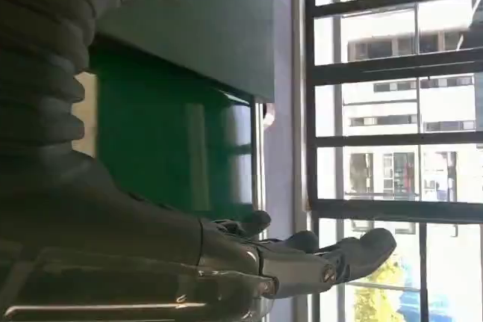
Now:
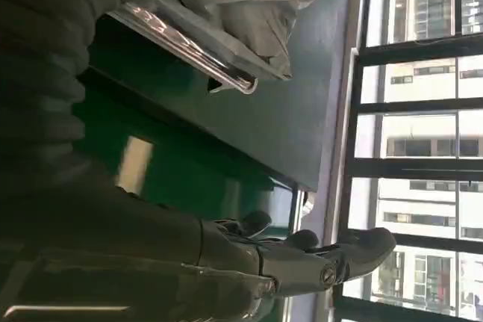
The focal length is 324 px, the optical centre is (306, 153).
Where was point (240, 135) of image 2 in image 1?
[177, 47]
